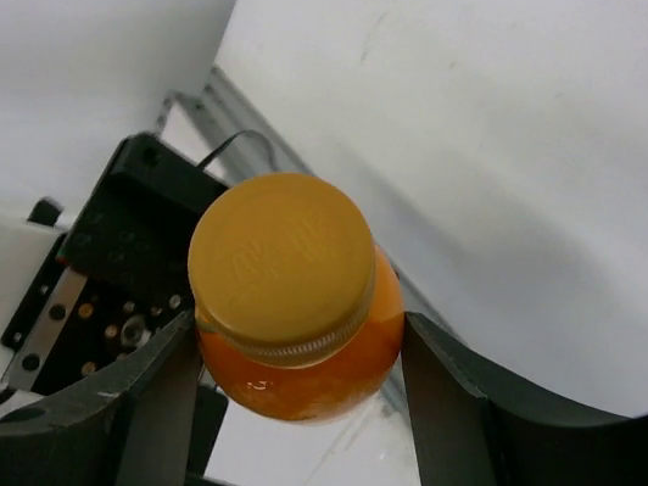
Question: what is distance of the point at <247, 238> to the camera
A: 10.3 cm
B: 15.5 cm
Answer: A

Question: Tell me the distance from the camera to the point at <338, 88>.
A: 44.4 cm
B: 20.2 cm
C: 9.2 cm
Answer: A

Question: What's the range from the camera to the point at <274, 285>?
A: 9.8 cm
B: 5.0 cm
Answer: A

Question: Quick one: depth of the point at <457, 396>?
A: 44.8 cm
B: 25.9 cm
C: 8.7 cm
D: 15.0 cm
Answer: C

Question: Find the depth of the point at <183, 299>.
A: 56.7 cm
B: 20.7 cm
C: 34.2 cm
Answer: B

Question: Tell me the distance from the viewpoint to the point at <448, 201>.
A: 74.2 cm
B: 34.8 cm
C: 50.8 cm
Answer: B

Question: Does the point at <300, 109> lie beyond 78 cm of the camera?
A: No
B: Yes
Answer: A

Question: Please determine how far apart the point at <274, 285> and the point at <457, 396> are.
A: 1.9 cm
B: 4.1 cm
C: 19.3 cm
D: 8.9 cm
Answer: B

